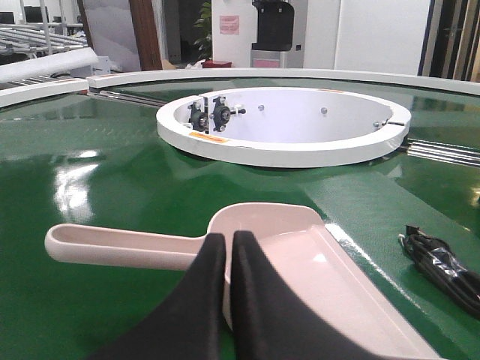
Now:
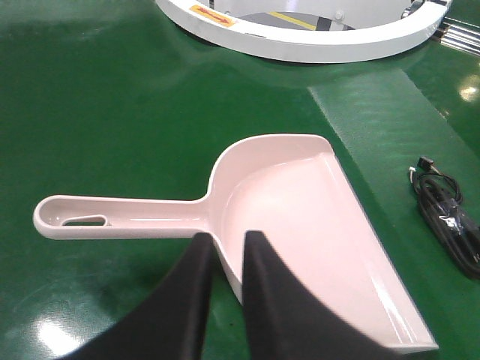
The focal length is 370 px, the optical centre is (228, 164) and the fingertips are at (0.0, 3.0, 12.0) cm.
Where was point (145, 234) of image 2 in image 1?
[146, 260]
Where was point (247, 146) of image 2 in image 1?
[242, 211]
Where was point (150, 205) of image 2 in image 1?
[151, 241]
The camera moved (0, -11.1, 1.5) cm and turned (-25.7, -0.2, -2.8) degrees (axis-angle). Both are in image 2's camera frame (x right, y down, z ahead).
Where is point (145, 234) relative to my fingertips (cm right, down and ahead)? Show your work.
In image 1: (146, 260)
Lens distortion: small
With the camera's turn undone = (146, 260) rotated by (25.7, 0.2, 2.8) degrees = (148, 87)
Disparity in y = 87 − 234 = -147 px
Pixels from centre = 87 − 164 = -77 px
Depth = (focal length × move down − pixels from centre × move ahead) / disparity = (370 × (-11.1) − (-77) × 1.5) / (-147) = (-4107 − (-115.5)) / (-147) = -3991.5 / (-147) = 27.2 cm
Right of the camera = (x − centre x) × depth / focal length = (145 − 228) × 27.2 / 370 = -6.1 cm
Down from the camera = (y − centre y) × depth / focal length = (234 − 164) × 27.2 / 370 = 5.1 cm
Offset = (right, down, depth) − fingertips = (-6.1, 5.1, 27.2) − (0.0, 3.0, 12.0) = (-6.1, 2.1, 15.2) cm
Would closing now pinch that exact spot? no
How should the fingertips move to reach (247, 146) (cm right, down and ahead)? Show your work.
In image 1: (242, 211)
Lens distortion: small
With the camera's turn undone = (242, 211) rotated by (25.7, 0.2, 2.8) degrees = (246, 41)
Disparity in y = 41 − 146 = -105 px
Pixels from centre = 41 − 164 = -123 px
Depth = (focal length × move down − pixels from centre × move ahead) / disparity = (370 × (-11.1) − (-123) × 1.5) / (-105) = (-4107 − (-184.5)) / (-105) = -3922.5 / (-105) = 37.4 cm
Right of the camera = (x − centre x) × depth / focal length = (247 − 228) × 37.4 / 370 = 1.9 cm
Down from the camera = (y − centre y) × depth / focal length = (146 − 164) × 37.4 / 370 = -1.8 cm
Offset = (right, down, depth) − fingertips = (1.9, -1.8, 37.4) − (0.0, 3.0, 12.0) = (1.9, -4.8, 25.4) cm
Would closing now pinch that exact spot? no
